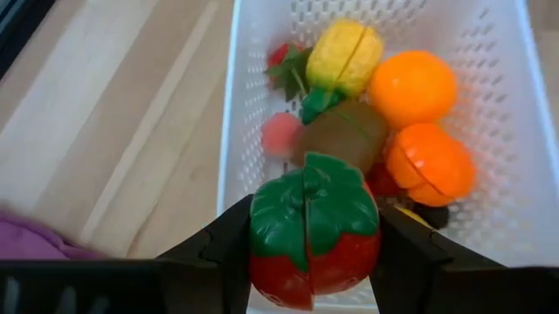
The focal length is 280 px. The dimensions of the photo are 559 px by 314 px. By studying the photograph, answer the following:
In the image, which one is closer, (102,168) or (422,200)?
(422,200)

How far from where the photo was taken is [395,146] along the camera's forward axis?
16.2cm

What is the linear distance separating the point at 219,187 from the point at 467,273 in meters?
0.098

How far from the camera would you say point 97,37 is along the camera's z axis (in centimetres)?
25.7

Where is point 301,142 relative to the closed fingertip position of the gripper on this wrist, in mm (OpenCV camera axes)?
(1, -29, 56)

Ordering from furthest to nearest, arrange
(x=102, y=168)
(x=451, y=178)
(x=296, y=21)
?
(x=102, y=168), (x=296, y=21), (x=451, y=178)

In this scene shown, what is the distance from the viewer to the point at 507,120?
5.68 inches

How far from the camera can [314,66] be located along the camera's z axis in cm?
19.1

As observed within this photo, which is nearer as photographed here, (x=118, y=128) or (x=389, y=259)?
(x=389, y=259)

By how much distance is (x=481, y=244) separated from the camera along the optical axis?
15.2 centimetres

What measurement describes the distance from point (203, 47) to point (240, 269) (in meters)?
0.216

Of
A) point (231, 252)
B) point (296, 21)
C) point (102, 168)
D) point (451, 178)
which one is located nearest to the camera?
point (231, 252)

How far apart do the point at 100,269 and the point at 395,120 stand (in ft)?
0.553

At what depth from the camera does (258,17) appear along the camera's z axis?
170 millimetres

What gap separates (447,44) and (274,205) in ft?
0.620

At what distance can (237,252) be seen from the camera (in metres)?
0.073

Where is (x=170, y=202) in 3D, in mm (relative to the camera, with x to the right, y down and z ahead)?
(-85, 33, 215)

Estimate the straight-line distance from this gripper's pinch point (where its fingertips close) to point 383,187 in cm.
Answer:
7.9

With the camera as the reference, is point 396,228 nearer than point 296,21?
Yes

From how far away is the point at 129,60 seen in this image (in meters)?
0.246

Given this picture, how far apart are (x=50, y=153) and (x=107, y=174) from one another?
55 mm

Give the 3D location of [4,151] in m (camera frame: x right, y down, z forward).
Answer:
(-0.229, -0.007, 0.231)

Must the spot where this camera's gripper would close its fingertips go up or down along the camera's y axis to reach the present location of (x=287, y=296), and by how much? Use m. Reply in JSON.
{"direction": "down", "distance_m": 0.017}

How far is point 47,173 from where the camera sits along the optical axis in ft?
0.739

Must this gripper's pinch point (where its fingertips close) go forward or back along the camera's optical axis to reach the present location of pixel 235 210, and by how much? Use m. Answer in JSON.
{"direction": "back", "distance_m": 0.019}

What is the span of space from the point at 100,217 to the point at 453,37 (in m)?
0.285

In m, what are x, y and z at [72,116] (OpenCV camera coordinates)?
(-0.176, -0.037, 0.235)
